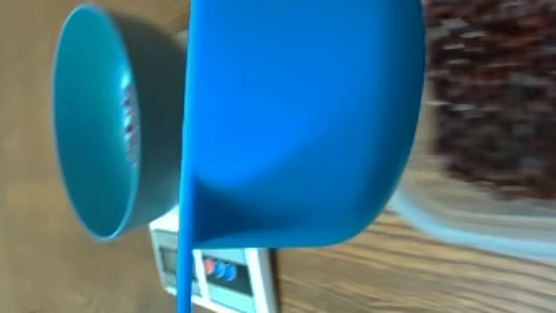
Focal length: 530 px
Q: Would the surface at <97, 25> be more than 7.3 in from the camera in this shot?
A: Yes
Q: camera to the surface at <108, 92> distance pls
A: 17.1 in
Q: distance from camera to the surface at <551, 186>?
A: 7.2 in
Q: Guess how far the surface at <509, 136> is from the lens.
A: 7.8 in
